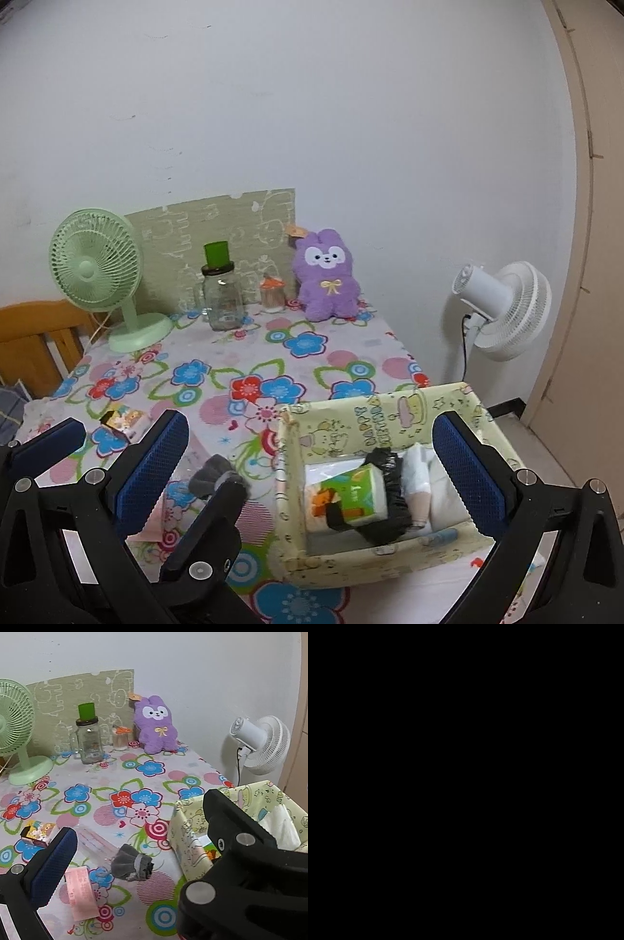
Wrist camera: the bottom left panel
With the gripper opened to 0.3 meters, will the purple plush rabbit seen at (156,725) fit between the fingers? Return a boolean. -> True
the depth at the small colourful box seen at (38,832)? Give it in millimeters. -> Approximately 306 millimeters.
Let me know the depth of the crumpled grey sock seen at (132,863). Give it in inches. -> Approximately 9.7 inches.
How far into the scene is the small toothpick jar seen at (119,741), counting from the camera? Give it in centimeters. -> Approximately 65.1 centimeters.
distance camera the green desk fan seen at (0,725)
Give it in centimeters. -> Approximately 34.8 centimeters.
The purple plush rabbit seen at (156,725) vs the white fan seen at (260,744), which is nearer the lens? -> The purple plush rabbit.
